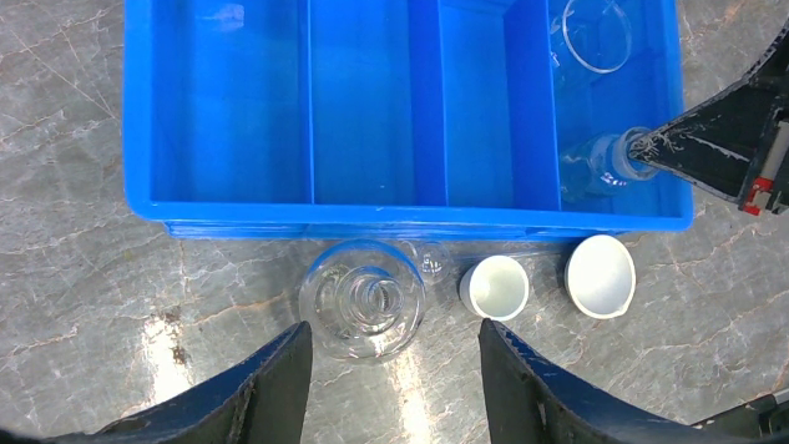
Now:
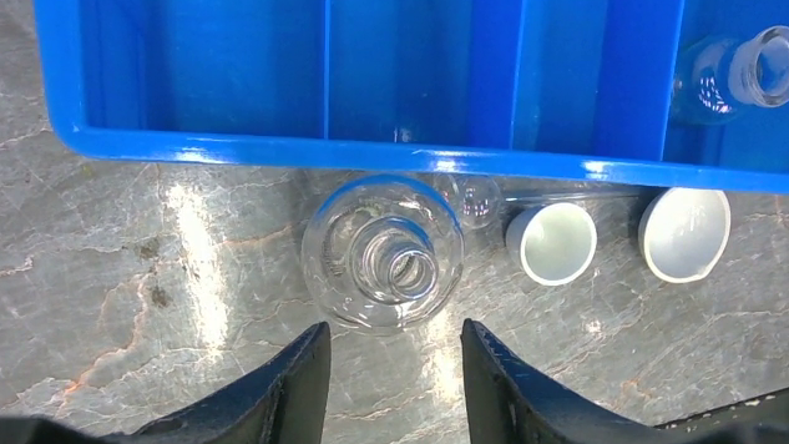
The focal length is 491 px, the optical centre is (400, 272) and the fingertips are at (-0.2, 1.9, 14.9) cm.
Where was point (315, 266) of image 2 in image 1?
[310, 311]
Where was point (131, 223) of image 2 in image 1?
[159, 295]
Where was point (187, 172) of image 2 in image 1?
[205, 253]
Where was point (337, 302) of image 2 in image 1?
[328, 337]
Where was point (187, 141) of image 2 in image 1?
[217, 208]
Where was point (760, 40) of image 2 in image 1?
[626, 136]
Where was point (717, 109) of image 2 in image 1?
[609, 182]
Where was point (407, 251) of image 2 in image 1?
[382, 281]
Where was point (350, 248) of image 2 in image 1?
[337, 291]
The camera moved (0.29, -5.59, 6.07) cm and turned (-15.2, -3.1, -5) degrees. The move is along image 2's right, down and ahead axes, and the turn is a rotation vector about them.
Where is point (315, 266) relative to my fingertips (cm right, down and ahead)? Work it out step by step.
Same point in image 1: (310, 311)
Lens distortion: small
Corrected for the turn = (310, 311) rotated by (15.2, 3.1, 5) degrees = (339, 173)
Disparity in y = 173 − 266 = -93 px
Pixels from centre = 173 − 272 = -99 px
Depth = (focal length × move down − pixels from centre × move ahead) / disparity = (491 × (-5.59) − (-99) × 6.07) / (-93) = (-2744.69 − (-600.93)) / (-93) = -2143.76 / (-93) = 23.1 cm
Right of the camera = (x − centre x) × depth / focal length = (315 − 400) × 23.1 / 491 = -4.0 cm
Down from the camera = (y − centre y) × depth / focal length = (266 − 272) × 23.1 / 491 = -0.3 cm
Offset = (right, down, depth) − fingertips = (-4.0, -0.3, 23.1) − (-0.2, 1.9, 14.9) = (-3.8, -2.2, 8.2) cm
Is that point where the fingertips would close? no
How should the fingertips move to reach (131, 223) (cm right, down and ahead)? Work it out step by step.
Same point in image 1: (159, 295)
Lens distortion: small
Corrected for the turn = (159, 295) rotated by (15.2, 3.1, 5) degrees = (190, 144)
Disparity in y = 144 − 223 = -79 px
Pixels from centre = 144 − 272 = -128 px
Depth = (focal length × move down − pixels from centre × move ahead) / disparity = (491 × (-5.59) − (-128) × 6.07) / (-79) = (-2744.69 − (-776.96)) / (-79) = -1967.73 / (-79) = 24.9 cm
Right of the camera ≈ -13.9 cm
Down from the camera ≈ -2.5 cm
Offset = (right, down, depth) − fingertips = (-13.9, -2.5, 24.9) − (-0.2, 1.9, 14.9) = (-13.7, -4.4, 10.0) cm
Is that point where the fingertips would close? no
